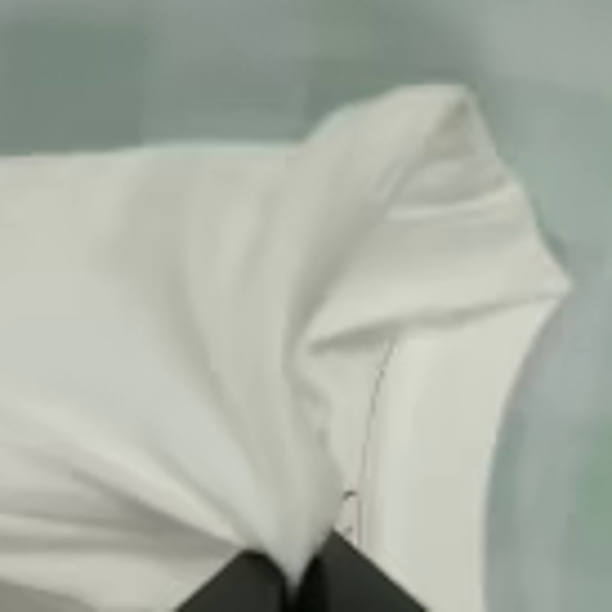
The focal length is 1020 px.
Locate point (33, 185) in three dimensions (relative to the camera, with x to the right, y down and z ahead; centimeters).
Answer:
(-6.9, -3.1, 26.1)

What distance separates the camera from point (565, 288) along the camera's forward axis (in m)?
0.250

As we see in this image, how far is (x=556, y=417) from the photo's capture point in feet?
0.833

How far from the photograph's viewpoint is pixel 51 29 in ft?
0.865

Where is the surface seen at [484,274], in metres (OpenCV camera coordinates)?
(0.042, -0.007, 0.244)

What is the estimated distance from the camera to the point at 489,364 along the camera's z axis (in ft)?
0.811

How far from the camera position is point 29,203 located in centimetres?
26.0

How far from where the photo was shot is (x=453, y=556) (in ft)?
0.819

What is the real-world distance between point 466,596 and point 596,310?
77 mm

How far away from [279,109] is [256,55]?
0.014 meters

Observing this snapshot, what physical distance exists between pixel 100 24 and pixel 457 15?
8.9cm

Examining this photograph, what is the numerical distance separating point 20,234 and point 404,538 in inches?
4.81

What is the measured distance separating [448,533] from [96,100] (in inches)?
5.53

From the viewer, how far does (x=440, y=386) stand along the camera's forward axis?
0.806 feet

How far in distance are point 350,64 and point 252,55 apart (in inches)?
0.97

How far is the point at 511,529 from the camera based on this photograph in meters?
0.259

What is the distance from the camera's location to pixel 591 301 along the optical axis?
25.0 cm

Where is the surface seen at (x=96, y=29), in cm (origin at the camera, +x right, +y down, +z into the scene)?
(-5.3, -7.0, 26.2)
